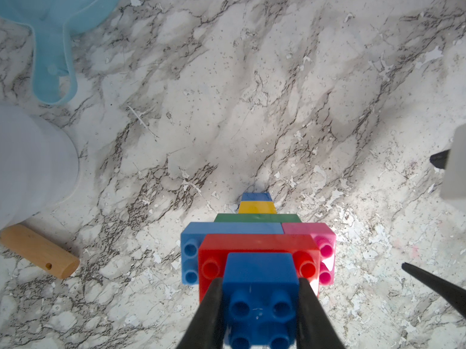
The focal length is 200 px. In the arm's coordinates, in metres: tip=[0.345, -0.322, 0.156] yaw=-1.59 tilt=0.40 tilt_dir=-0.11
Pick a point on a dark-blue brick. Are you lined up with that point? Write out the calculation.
Dark-blue brick: pixel (260, 304)
Going straight down, the gripper lands at: (255, 286)
Error right in the image ≈ 0.001 m
Error up in the image ≈ 0.008 m (measured in the arm's xy plane; from this camera angle, the point appears below the landing spot)
Image right, in the arm's axes = (cos(yaw), sin(yaw)) = (cos(-1.59), sin(-1.59)) = (-0.019, -1.000)
Image up, in the arm's axes = (-sin(yaw), cos(yaw)) = (1.000, -0.019)
Move = error right · image right + error up · image up = 0.001 · (-0.019, -1.000) + 0.008 · (1.000, -0.019) = (0.008, -0.001) m
Goal = tip + move = (0.345, -0.322) + (0.008, -0.001) = (0.353, -0.323) m
Length of the move = √(0.008² + (-0.001)²) = 0.008 m
Lined up (within 0.02 m)? 0.008 < 0.02, so yes
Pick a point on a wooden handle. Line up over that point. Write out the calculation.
Wooden handle: pixel (40, 252)
Going straight down, the gripper lands at: (255, 286)
Error right in the image ≈ -0.223 m
Error up in the image ≈ -0.036 m (measured in the arm's xy plane; from this camera angle, the point appears above the landing spot)
Image right, in the arm's axes = (cos(yaw), sin(yaw)) = (cos(-1.59), sin(-1.59)) = (-0.019, -1.000)
Image up, in the arm's axes = (-sin(yaw), cos(yaw)) = (1.000, -0.019)
Move = error right · image right + error up · image up = -0.223 · (-0.019, -1.000) + (-0.036) · (1.000, -0.019) = (-0.032, 0.224) m
Goal = tip + move = (0.345, -0.322) + (-0.032, 0.224) = (0.313, -0.098) m
Length of the move = √((-0.032)² + 0.224²) = 0.226 m
Lined up already (within 0.02 m)? 0.226 ≥ 0.02, so no
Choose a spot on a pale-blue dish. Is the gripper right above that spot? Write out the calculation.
Pale-blue dish: pixel (48, 16)
Going straight down, the gripper lands at: (255, 286)
Error right in the image ≈ -0.202 m
Error up in the image ≈ 0.189 m
Image right, in the arm's axes = (cos(yaw), sin(yaw)) = (cos(-1.59), sin(-1.59)) = (-0.019, -1.000)
Image up, in the arm's axes = (-sin(yaw), cos(yaw)) = (1.000, -0.019)
Move = error right · image right + error up · image up = -0.202 · (-0.019, -1.000) + 0.189 · (1.000, -0.019) = (0.193, 0.198) m
Goal = tip + move = (0.345, -0.322) + (0.193, 0.198) = (0.538, -0.124) m
Length of the move = √(0.193² + 0.198²) = 0.277 m
Lined up (within 0.02 m)? 0.277 ≥ 0.02, so no
